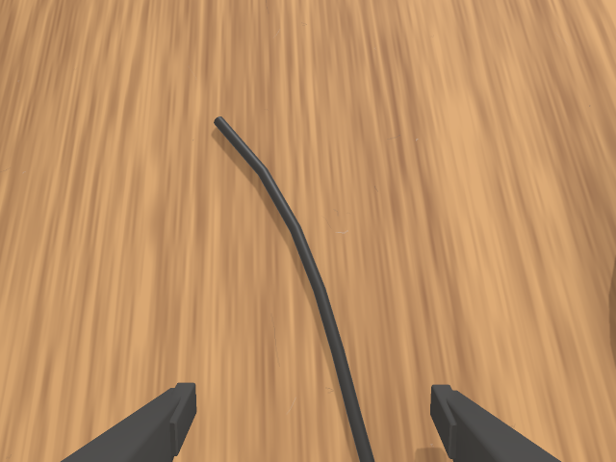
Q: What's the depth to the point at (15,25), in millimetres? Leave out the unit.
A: 246
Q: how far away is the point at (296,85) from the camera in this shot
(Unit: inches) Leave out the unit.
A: 8.6
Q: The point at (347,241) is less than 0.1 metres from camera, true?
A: No.
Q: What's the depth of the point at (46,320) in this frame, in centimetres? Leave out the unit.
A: 18.3
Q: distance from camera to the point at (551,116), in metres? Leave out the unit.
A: 0.204
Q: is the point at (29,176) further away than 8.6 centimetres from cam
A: Yes.
